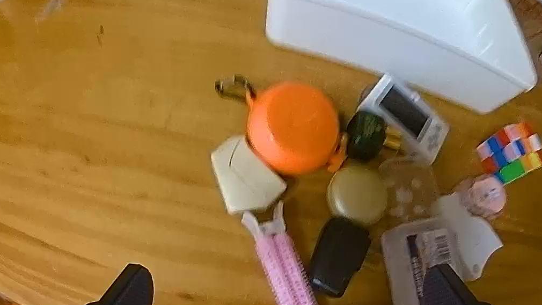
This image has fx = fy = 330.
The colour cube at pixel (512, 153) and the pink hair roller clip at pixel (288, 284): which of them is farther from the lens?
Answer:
The colour cube
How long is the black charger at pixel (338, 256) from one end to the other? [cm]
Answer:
6.0 cm
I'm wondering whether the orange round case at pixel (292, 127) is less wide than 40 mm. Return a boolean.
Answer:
False
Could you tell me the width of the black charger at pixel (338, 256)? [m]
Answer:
0.039 m
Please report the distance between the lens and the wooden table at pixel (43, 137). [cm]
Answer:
24.9 cm
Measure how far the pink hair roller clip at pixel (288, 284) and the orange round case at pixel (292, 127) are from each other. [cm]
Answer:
11.7 cm
